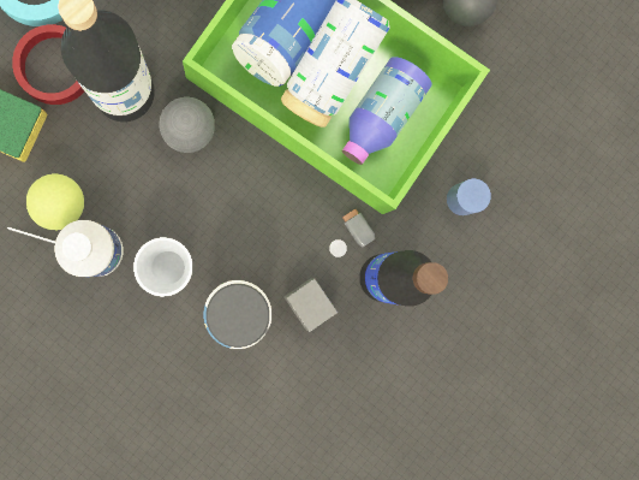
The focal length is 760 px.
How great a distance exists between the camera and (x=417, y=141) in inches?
38.32

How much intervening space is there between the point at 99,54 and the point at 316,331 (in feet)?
1.403

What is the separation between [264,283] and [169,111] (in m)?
0.239

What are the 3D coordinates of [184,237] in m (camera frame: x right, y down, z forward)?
(-0.167, -0.003, 0.936)

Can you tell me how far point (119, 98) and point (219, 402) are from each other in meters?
0.384

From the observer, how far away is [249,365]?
0.938 metres

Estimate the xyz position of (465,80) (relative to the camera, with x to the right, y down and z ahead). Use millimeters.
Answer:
(180, -198, 960)

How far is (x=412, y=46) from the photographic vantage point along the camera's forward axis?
3.158ft

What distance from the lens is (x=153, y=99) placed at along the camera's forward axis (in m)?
0.935

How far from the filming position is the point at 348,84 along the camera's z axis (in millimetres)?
853

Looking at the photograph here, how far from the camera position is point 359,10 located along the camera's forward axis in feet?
2.678

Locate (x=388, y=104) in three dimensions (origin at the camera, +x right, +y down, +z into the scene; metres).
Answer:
(0.081, -0.160, 0.908)

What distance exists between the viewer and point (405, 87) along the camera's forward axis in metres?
0.912

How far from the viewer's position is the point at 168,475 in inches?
36.20

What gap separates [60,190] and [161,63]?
0.689 ft

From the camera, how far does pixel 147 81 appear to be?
33.81 inches
